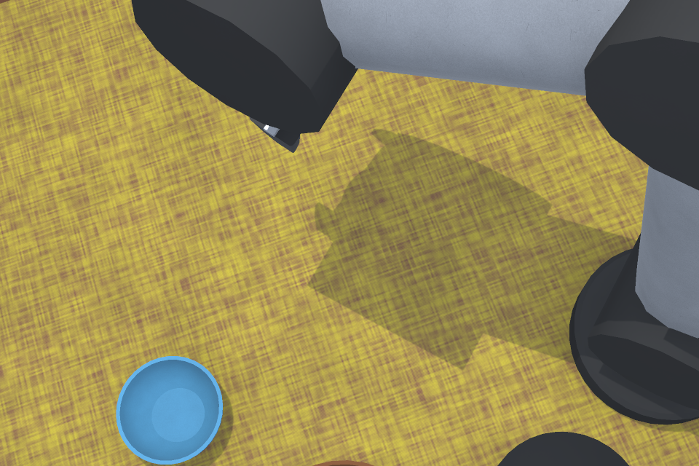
Quick sanity check: the bowl located at (169,410) more than 1 meter out from the camera? Answer yes or no. Answer: no
For the spot at (587,45) and the spot at (683,212), whose distance to the camera is larger? Answer: Farther: the spot at (683,212)
Which one is closer up, the spot at (636,293) or the spot at (232,164)? Answer: Closer: the spot at (636,293)
Which one's further back, the spot at (160,339) or the spot at (312,108)? Answer: The farther one is the spot at (160,339).
If I'm looking through this camera, how far away is the spot at (693,420)? Answer: The depth is 0.769 meters.
